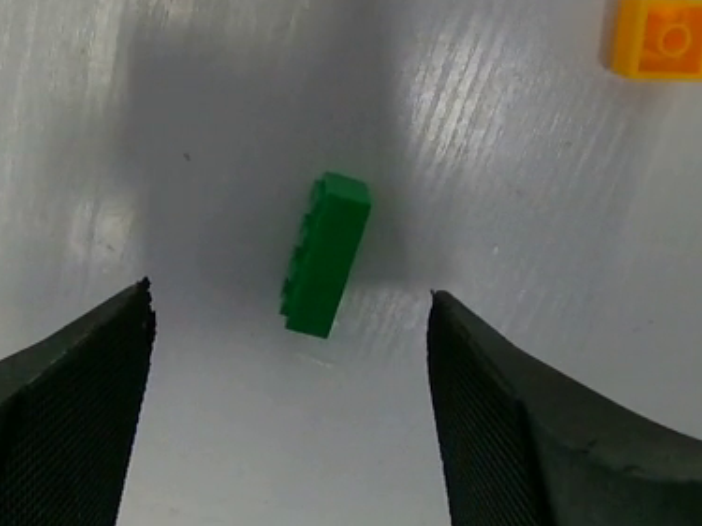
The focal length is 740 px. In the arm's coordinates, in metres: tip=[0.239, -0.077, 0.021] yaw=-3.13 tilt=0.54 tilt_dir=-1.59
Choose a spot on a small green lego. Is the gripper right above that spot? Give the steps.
Small green lego: at (341, 203)
Going straight down, the gripper lands at: (287, 294)
Offset right in the image ≈ 0.011 m
Offset up in the image ≈ 0.020 m
Image right, in the arm's axes = (cos(yaw), sin(yaw)) = (cos(-3.13), sin(-3.13)) = (-1.000, -0.012)
Image up, in the arm's axes = (-sin(yaw), cos(yaw)) = (0.012, -1.000)
Move = offset right × image right + offset up × image up = 0.011 × (-1.000, -0.012) + 0.020 × (0.012, -1.000) = (-0.011, -0.020) m
Goal = tip + move = (0.239, -0.077) + (-0.011, -0.020) = (0.228, -0.097) m
Distance to move = √((-0.011)² + (-0.020)²) = 0.023 m
Lined up (within 0.02 m)? 0.023 ≥ 0.02, so no
